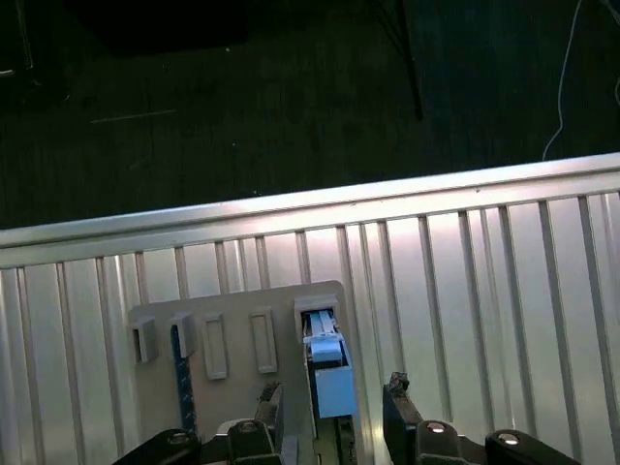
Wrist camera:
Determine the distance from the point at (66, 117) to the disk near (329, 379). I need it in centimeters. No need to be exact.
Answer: 131
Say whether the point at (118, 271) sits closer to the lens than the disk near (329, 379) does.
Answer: No
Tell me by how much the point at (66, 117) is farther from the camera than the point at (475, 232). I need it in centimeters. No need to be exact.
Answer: 83
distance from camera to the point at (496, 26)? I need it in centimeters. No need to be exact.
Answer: 120
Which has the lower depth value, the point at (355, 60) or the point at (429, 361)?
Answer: point at (429, 361)
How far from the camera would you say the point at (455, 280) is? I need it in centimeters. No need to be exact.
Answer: 34
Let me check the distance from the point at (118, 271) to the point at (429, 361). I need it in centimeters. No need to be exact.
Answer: 29
